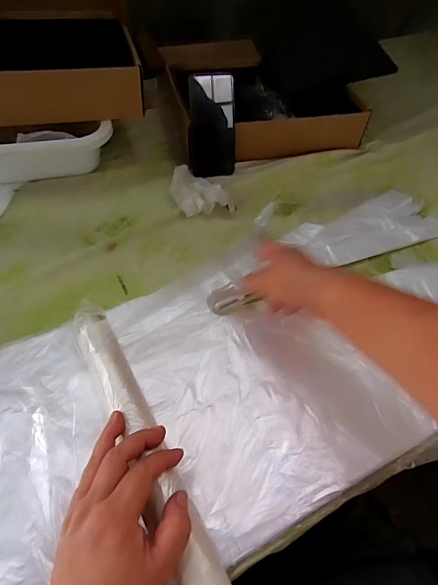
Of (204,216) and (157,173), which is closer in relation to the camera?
(204,216)

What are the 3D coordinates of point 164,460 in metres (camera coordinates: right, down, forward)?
(-0.049, 0.150, 0.336)

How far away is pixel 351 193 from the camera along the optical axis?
67.2 cm

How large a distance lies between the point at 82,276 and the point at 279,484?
1.229 feet

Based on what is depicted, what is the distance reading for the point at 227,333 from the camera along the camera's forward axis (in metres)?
0.47

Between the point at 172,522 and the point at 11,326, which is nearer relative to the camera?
the point at 172,522

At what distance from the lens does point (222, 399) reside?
1.387ft

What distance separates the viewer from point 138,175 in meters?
0.68

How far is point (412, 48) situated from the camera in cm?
106.4

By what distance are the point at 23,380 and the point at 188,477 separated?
0.688 ft

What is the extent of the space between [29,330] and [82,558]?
0.28 meters

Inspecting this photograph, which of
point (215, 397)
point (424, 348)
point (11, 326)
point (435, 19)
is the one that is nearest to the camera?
point (424, 348)

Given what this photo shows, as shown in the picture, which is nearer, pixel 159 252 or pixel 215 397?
pixel 215 397

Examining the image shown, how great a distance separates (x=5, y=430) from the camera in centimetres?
38.1

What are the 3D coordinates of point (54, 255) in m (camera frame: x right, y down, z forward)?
(-0.244, -0.054, 0.558)

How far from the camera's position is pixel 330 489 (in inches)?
14.40

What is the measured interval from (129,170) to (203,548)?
0.59 m

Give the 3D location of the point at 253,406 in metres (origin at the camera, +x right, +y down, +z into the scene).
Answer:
(0.038, 0.126, 0.419)

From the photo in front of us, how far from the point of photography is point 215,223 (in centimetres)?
60.9

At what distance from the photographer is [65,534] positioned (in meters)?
0.30

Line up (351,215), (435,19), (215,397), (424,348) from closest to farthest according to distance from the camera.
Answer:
(424,348) < (215,397) < (351,215) < (435,19)

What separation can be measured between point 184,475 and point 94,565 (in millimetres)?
114

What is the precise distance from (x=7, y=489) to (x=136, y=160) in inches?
22.23
